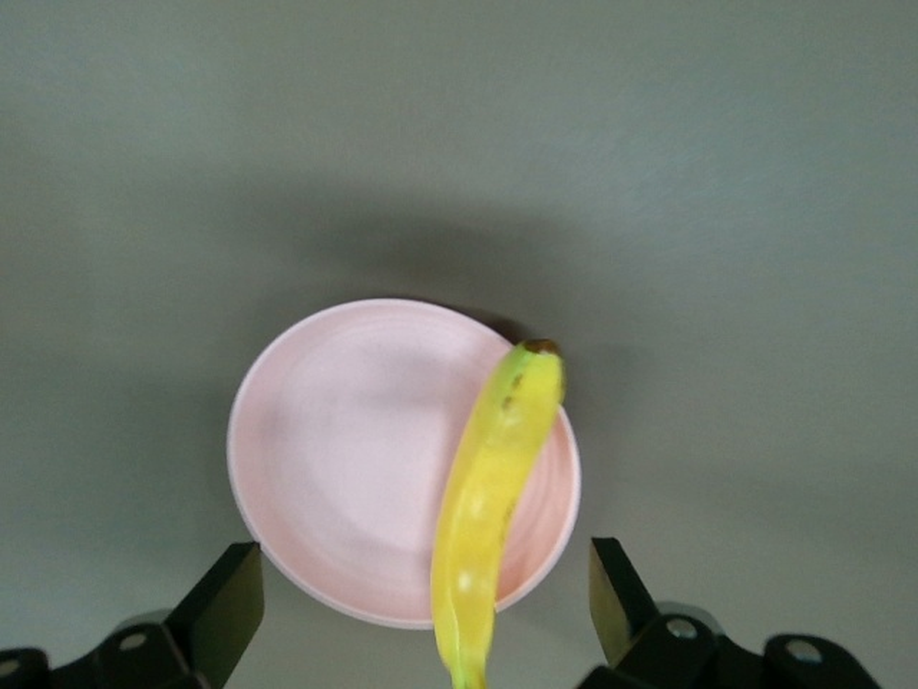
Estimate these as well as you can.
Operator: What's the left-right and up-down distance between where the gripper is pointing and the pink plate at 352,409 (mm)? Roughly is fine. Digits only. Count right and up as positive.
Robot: [-50, 6]
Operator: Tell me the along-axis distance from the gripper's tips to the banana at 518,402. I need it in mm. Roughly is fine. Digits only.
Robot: 72
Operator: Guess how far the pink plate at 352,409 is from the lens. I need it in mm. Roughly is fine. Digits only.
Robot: 315
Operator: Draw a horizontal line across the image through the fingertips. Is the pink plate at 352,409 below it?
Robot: no
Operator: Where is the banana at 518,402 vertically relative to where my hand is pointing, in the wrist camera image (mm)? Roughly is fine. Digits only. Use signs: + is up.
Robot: 28
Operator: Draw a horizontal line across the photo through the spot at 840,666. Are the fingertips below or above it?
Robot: above
